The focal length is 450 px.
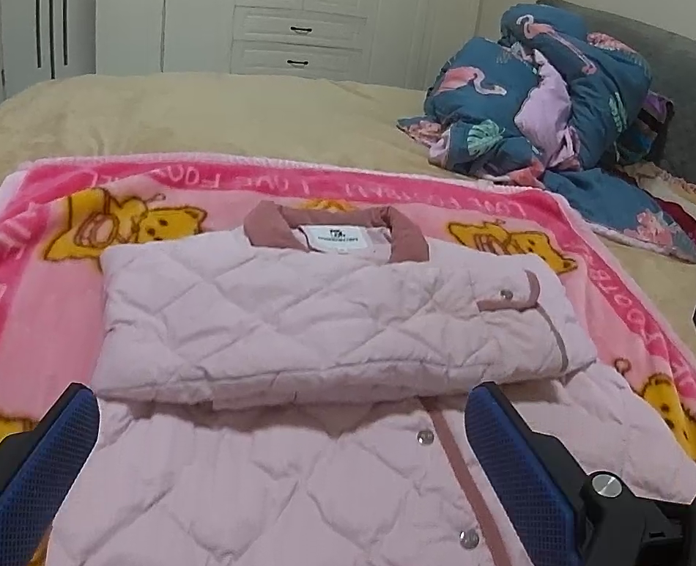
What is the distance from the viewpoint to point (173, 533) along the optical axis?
238 millimetres

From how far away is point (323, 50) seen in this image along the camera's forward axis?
2447mm

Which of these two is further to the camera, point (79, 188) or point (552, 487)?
point (79, 188)

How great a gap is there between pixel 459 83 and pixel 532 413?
988mm

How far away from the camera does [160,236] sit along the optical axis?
54.5 centimetres

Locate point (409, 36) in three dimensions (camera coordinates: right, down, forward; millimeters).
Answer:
(434, -1540, 2538)

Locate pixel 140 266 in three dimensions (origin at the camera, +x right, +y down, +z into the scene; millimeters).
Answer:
(-193, -15, 390)

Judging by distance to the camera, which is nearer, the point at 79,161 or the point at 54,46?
the point at 79,161

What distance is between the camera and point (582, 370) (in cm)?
45.1

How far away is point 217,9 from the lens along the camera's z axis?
2.099m

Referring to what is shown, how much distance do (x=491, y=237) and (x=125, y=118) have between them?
0.875 meters

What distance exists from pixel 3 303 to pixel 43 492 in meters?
0.439

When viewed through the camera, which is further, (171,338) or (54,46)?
(54,46)

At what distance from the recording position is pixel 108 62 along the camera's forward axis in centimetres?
205.8

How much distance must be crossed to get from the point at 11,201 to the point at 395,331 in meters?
0.584

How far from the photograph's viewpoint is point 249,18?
2.192 metres

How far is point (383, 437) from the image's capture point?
1.137 ft

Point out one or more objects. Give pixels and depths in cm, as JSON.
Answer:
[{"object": "bed", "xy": [206, 114], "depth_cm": 106.4}, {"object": "jacket", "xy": [280, 503], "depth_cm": 27.8}]
